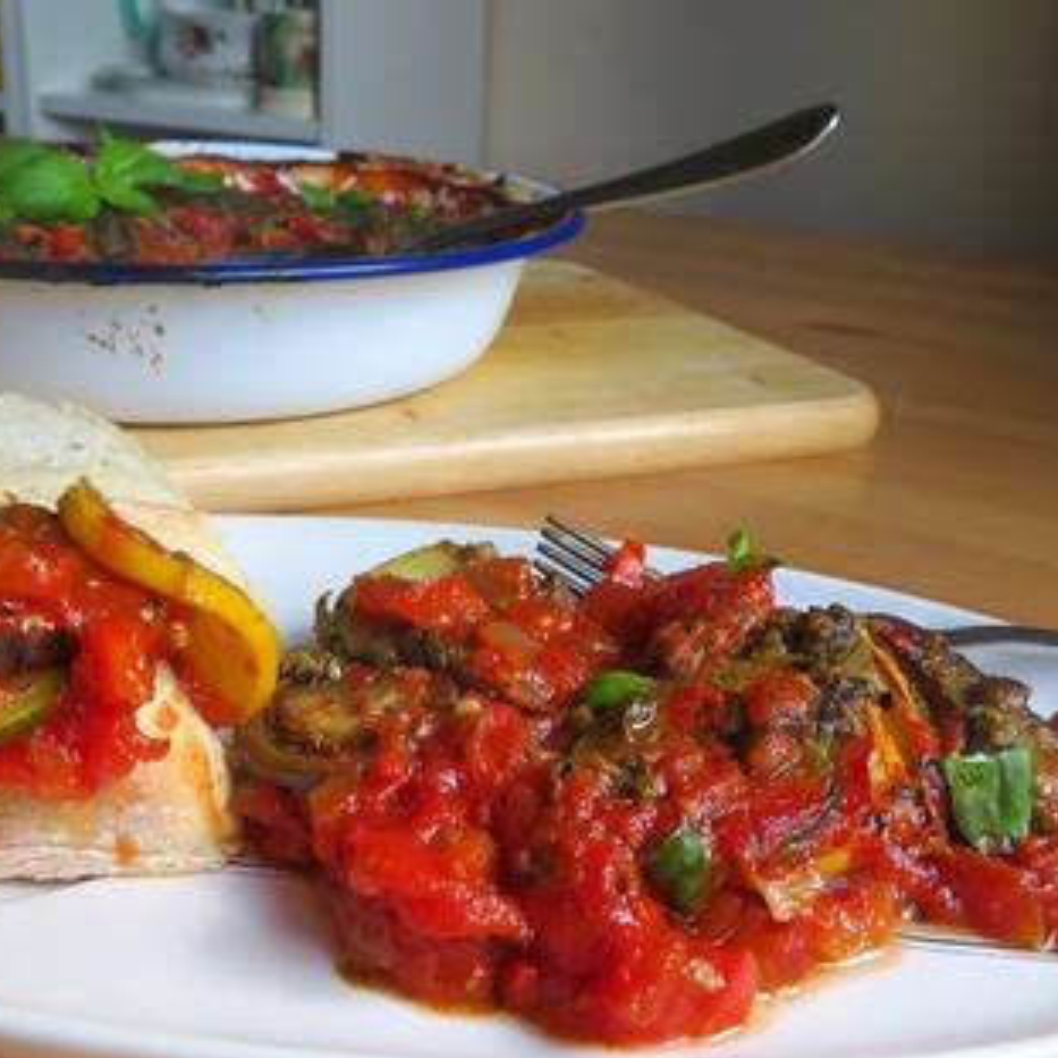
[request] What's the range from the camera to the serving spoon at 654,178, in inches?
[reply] 27.5 inches
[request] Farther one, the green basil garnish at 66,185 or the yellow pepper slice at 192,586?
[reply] the green basil garnish
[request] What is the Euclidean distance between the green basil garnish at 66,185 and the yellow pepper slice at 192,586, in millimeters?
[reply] 247 millimeters
